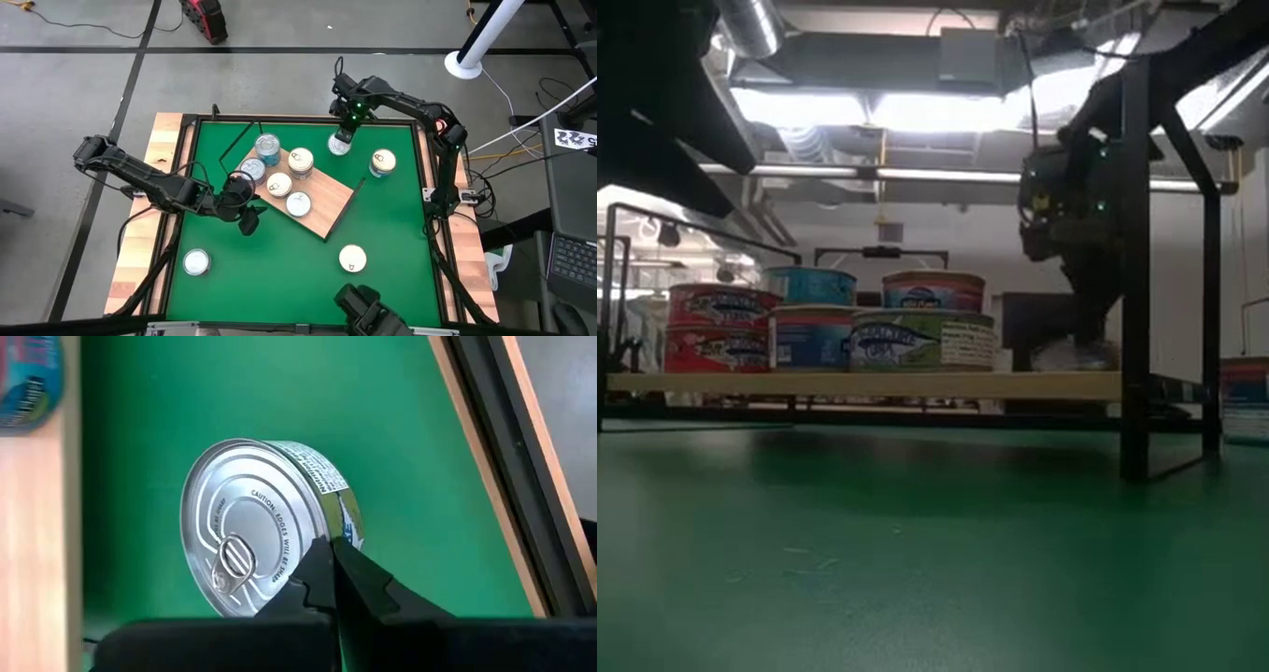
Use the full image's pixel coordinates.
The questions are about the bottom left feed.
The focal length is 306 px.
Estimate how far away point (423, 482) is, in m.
0.192
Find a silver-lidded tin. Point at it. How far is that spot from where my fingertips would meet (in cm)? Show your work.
Where the fingertips would meet: pixel (327, 556), depth ≈ 10.9 cm
Silver-lidded tin: pixel (256, 526), depth ≈ 12.5 cm
Forward = object depth − fingertip depth = 12.5 − 10.9 = 1.6 cm
Right of the fingertips ≈ -2.7 cm
Down from the fingertips ≈ -1.0 cm
Straight-line distance = √(forward² + right² + down²) = √(1.6² + (-2.7)² + (-1.0)²) = 3.3 cm
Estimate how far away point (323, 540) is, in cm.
10.4
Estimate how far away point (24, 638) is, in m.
0.192
